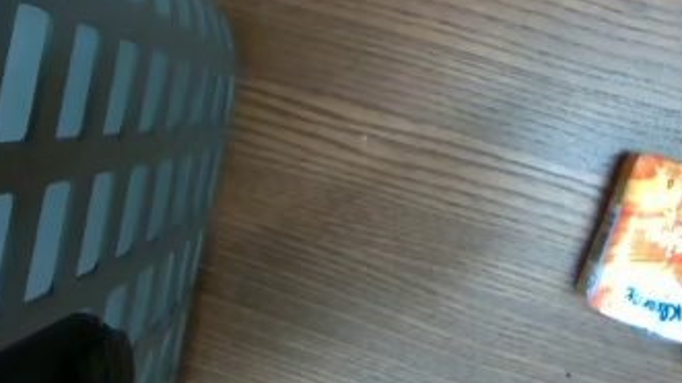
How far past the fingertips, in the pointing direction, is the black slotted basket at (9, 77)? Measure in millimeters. Something like 39 mm.
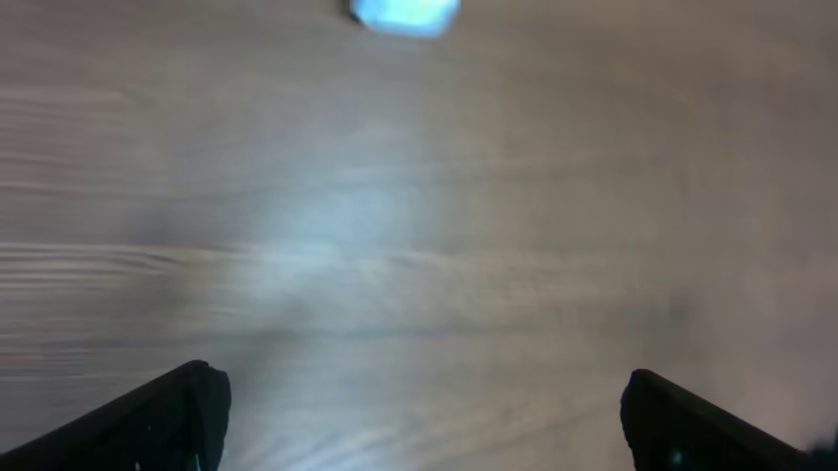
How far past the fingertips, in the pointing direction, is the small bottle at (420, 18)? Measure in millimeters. Something like 399 mm.
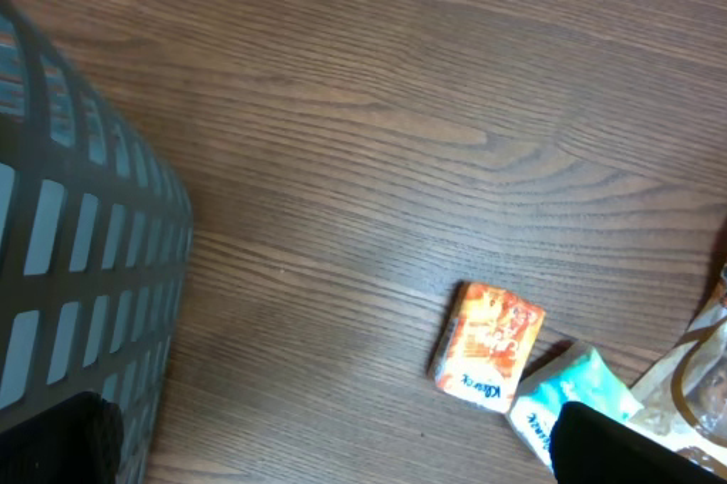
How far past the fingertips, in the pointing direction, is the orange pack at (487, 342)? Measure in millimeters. Something like 179 mm.
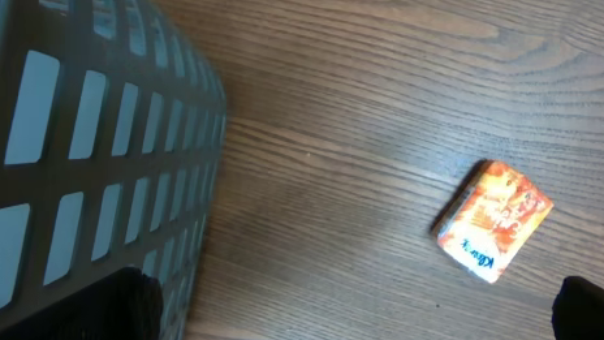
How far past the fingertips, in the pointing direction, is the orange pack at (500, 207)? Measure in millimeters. Something like 183 mm.
